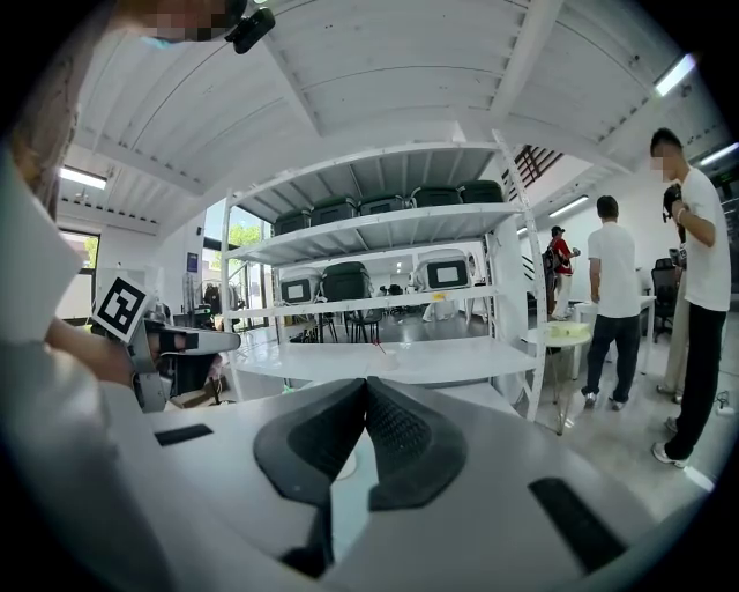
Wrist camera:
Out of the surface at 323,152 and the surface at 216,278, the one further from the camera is the surface at 216,278.
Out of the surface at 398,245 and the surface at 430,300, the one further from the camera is the surface at 398,245.
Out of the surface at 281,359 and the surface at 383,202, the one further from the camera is the surface at 281,359.
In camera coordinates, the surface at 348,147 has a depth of 5 ft.
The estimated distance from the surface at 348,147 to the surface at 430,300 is 6 ft.
